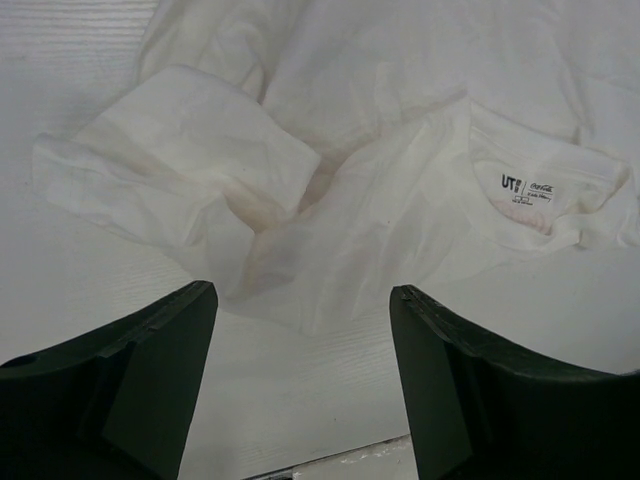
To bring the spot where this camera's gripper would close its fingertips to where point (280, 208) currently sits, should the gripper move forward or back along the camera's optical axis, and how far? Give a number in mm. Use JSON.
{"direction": "forward", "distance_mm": 82}

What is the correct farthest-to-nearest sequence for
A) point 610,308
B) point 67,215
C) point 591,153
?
point 610,308, point 591,153, point 67,215

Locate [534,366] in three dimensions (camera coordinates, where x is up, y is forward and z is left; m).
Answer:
(-0.022, 0.070, -0.040)

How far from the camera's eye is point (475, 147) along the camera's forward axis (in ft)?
0.961

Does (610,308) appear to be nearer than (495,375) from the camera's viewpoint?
No

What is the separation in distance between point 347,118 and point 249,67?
2.73 inches

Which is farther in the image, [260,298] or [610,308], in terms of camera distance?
[610,308]

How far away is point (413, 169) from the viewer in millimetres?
280

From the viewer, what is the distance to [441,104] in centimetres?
27.8

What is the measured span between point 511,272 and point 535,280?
30 mm

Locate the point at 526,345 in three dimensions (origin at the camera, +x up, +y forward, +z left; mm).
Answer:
(-98, 381, -207)

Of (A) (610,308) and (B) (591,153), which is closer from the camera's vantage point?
(B) (591,153)

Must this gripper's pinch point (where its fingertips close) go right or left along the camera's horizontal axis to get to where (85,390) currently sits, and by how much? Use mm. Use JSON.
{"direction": "left", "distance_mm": 34}

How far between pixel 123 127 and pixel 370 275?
18.4cm

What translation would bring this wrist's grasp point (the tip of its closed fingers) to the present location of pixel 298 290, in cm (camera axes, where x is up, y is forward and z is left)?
(-0.9, 7.9, 0.5)

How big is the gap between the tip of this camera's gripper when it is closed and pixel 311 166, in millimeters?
90

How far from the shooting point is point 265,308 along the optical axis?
230mm

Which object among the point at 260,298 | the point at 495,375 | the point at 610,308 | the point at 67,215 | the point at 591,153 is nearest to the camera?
the point at 495,375

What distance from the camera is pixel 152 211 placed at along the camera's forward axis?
0.224m

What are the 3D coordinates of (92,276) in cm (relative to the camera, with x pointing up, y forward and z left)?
(-2.1, 26.7, 15.4)

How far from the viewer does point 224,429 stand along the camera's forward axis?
0.333 meters

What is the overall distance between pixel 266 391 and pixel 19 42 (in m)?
0.291

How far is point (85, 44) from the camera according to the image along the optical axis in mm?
225

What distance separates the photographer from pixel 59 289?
0.265 metres

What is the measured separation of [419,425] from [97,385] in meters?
0.085

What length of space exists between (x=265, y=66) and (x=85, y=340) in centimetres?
21.0

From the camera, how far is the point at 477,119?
0.942 ft
